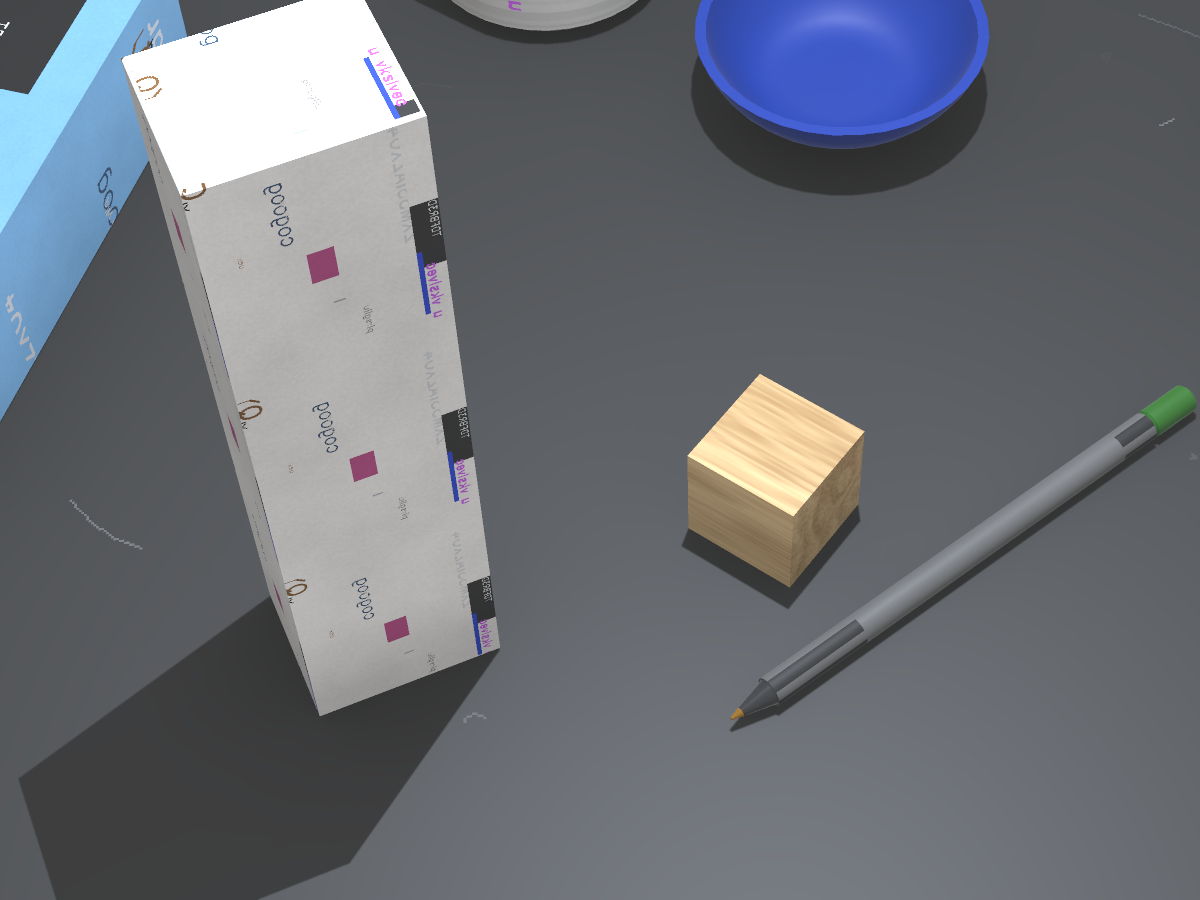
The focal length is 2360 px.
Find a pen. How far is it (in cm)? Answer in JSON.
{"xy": [967, 552], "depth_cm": 56.9}
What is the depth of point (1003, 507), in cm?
57.9
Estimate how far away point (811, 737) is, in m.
0.549
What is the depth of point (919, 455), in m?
0.596
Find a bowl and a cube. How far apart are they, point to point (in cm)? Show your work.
Bowl: at (842, 64), depth ≈ 67.4 cm
Cube: at (774, 479), depth ≈ 55.6 cm
Difference across the image ≈ 12.1 cm
Depth difference = 67.4 − 55.6 = 11.8 cm
Distance = √(difference across the image² + depth difference²) = √(12.1² + 11.8²) = 16.9 cm
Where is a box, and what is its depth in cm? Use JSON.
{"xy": [327, 334], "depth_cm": 45.5}
